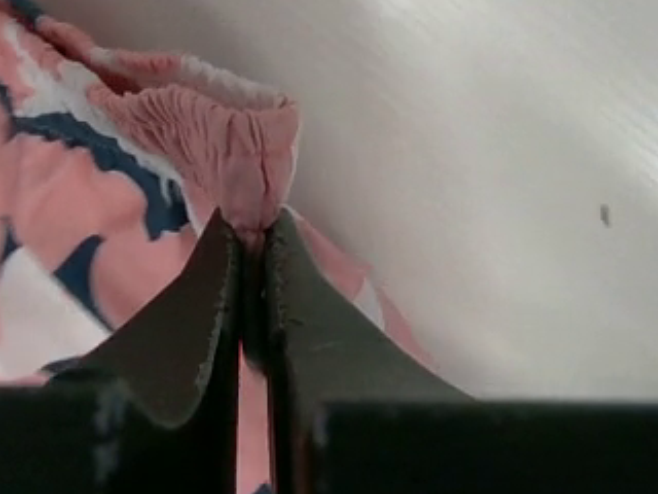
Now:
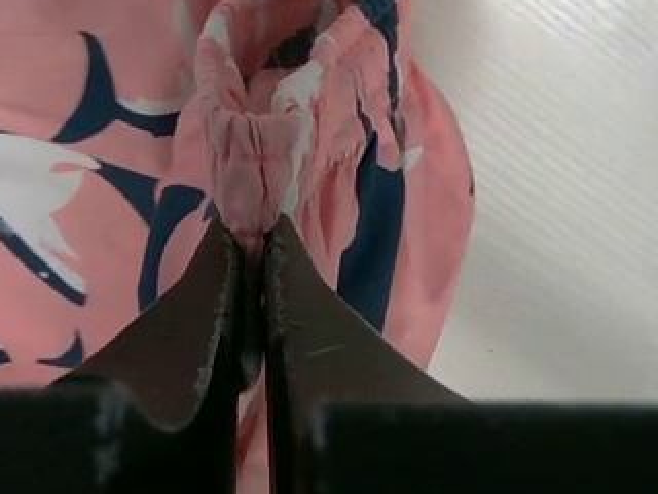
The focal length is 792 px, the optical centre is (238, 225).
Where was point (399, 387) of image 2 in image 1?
on the gripper
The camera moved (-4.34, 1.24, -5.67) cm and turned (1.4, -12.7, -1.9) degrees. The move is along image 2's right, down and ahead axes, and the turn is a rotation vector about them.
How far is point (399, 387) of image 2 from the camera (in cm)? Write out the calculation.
Match in image 1: it moves with the camera, so can't triangulate
Estimated depth ≈ 8.7 cm
